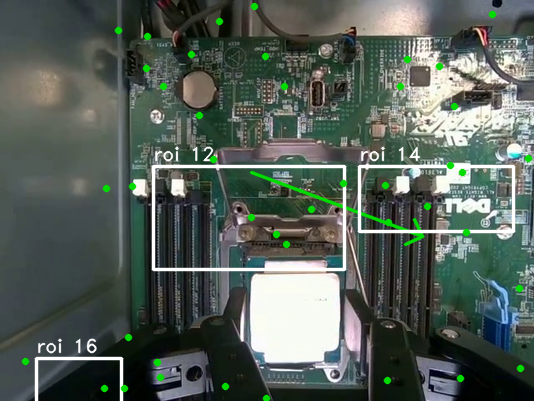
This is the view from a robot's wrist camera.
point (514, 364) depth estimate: 83mm
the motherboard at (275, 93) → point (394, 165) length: 77mm
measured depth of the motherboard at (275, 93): 181mm
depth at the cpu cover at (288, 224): 179mm
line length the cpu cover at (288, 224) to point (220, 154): 67mm
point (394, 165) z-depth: 181mm
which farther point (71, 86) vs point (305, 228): point (305, 228)
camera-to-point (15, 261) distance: 109mm
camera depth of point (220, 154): 126mm
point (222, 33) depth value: 196mm
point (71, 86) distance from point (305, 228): 128mm
